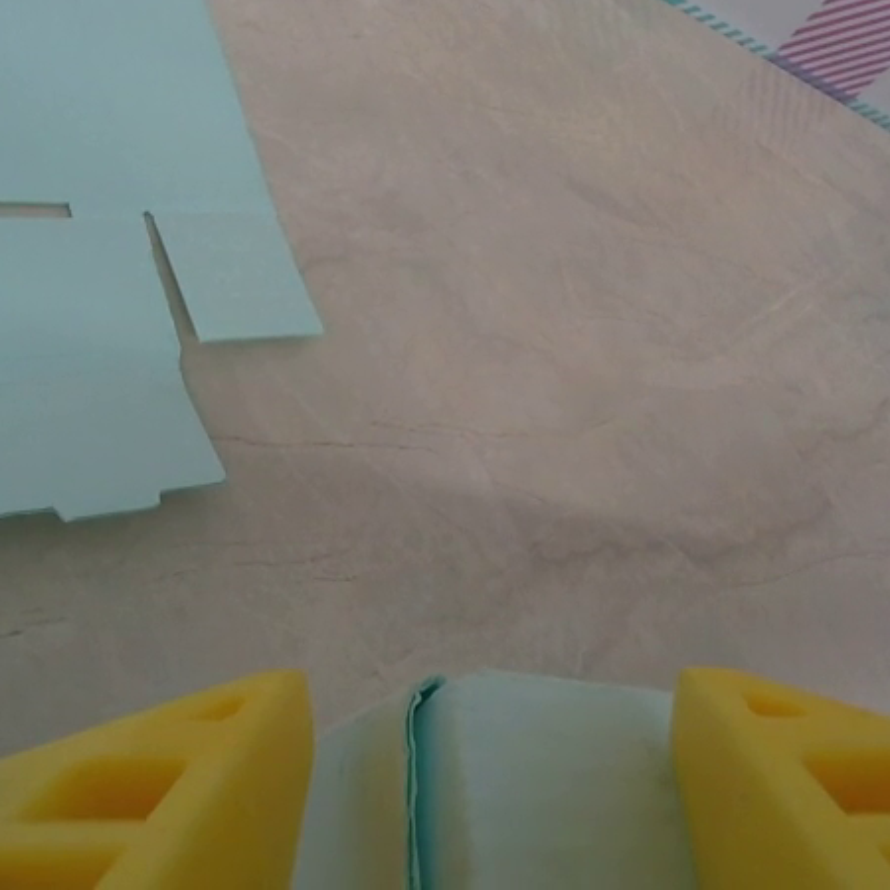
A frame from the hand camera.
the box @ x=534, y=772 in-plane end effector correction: Right by 0.5 centimeters, down by 0.4 centimeters.
